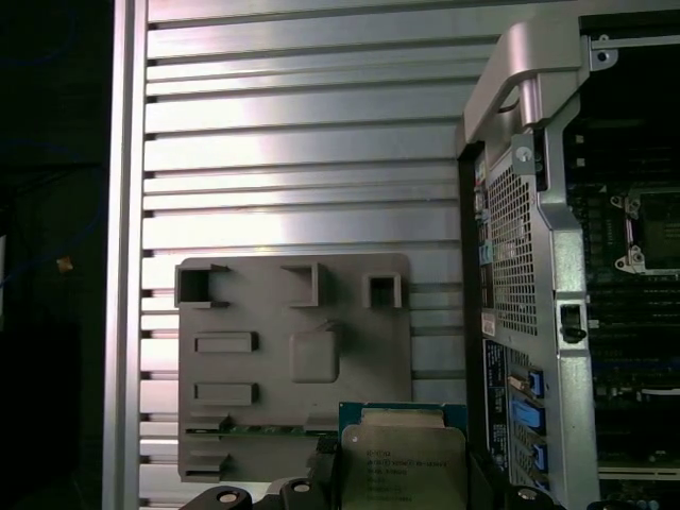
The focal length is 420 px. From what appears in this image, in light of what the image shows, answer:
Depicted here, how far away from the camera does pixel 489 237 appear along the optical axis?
33.7 cm

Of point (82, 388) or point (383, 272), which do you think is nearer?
point (383, 272)

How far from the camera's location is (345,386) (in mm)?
383

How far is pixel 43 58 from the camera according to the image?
51.63 inches

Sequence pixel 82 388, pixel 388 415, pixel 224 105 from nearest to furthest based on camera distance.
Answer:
pixel 388 415 → pixel 224 105 → pixel 82 388

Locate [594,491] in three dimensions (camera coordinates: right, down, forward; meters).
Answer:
(0.128, 0.115, 0.208)

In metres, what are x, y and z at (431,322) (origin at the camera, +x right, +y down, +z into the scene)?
(0.086, 0.056, 0.386)

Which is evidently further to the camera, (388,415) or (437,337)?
(437,337)

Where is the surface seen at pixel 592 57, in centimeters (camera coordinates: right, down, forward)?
(13.9, -11.1, 22.7)

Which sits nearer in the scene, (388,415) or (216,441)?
(388,415)

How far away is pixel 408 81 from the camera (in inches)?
15.92

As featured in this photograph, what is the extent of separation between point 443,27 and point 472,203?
0.18 metres

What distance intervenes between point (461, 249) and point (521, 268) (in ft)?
0.35

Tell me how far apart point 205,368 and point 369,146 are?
259mm

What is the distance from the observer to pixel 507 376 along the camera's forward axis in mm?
354

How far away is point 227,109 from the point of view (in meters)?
0.42

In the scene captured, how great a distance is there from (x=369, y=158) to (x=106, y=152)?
116.5 cm

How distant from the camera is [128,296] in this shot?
411 mm

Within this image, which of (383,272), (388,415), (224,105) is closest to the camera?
(388,415)

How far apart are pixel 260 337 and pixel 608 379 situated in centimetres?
28.1

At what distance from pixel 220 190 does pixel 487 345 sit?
0.29 meters

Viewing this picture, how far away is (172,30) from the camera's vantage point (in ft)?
1.41

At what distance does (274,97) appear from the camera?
41.5 cm
